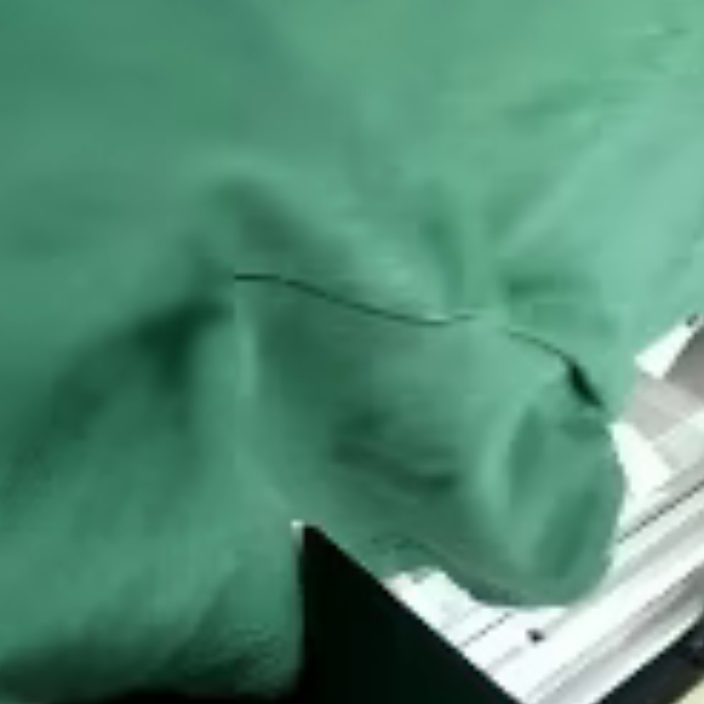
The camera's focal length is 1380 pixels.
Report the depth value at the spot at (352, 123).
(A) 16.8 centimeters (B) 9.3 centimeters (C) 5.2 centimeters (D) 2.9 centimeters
A

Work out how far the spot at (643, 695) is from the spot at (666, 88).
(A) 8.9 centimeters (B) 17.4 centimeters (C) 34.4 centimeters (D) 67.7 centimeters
D

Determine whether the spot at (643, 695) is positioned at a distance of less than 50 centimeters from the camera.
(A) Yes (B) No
B

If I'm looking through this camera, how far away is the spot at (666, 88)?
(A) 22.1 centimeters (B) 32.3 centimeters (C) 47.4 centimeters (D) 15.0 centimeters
A

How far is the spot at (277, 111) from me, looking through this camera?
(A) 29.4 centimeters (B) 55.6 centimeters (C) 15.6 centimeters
C

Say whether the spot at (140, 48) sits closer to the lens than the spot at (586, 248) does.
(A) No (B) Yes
B

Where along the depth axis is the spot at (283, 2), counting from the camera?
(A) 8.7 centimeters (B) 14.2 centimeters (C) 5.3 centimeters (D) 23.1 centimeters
B

